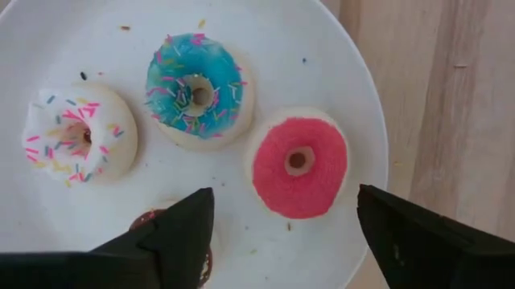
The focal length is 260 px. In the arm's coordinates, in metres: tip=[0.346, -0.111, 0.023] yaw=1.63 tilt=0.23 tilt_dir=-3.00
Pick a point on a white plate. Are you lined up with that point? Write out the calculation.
White plate: at (338, 72)
Where the gripper would land: (283, 190)
Error right in the image ≈ 0.025 m
Error up in the image ≈ 0.052 m
Image right, in the arm's axes = (cos(yaw), sin(yaw)) = (cos(1.63), sin(1.63)) = (-0.059, 0.998)
Image up, in the arm's axes = (-sin(yaw), cos(yaw)) = (-0.998, -0.059)
Move = error right * image right + error up * image up = 0.025 * (-0.059, 0.998) + 0.052 * (-0.998, -0.059) = (-0.053, 0.022) m
New position = tip + move = (0.346, -0.111) + (-0.053, 0.022) = (0.293, -0.089) m
Length of the move = sqrt((-0.053)^2 + 0.022^2) = 0.057 m
Lined up (within 0.02 m)? 0.057 >= 0.02, so no
